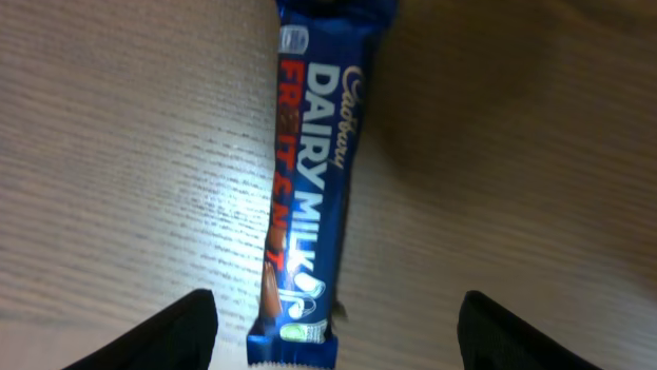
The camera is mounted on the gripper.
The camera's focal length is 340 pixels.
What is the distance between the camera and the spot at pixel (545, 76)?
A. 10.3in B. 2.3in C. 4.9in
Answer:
C. 4.9in
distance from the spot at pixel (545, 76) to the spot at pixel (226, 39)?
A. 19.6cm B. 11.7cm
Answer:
B. 11.7cm
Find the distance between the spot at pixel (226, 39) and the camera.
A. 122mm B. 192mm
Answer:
A. 122mm
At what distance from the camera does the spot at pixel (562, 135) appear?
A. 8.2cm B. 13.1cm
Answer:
B. 13.1cm
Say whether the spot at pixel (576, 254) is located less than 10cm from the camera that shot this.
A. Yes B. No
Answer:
B. No
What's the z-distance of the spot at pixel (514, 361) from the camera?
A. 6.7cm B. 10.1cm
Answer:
A. 6.7cm
